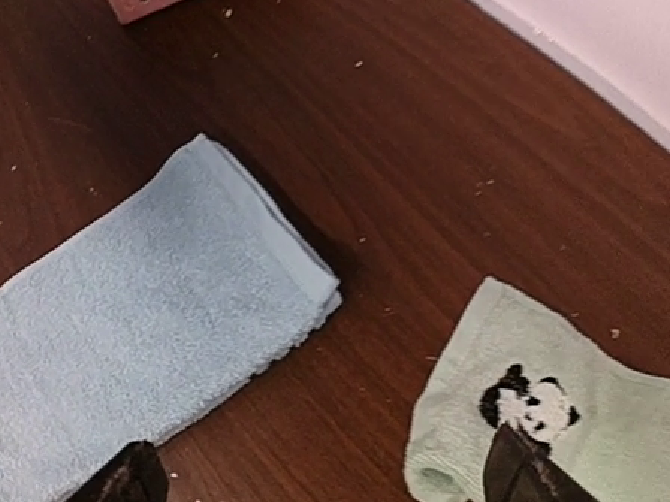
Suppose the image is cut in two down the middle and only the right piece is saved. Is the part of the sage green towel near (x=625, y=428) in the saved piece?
yes
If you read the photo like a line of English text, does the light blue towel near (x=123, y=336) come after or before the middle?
before
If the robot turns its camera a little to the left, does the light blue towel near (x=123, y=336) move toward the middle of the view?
yes
